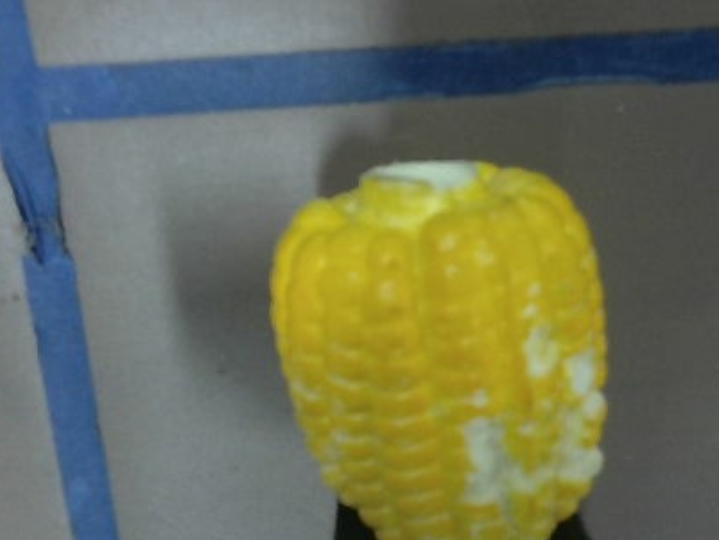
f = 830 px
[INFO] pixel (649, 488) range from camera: 18.7 cm
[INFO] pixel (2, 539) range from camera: 18.7 cm
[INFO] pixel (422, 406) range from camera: 11.3 cm
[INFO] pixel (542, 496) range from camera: 11.9 cm
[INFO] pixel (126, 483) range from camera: 18.3 cm
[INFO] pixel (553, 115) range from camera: 15.7 cm
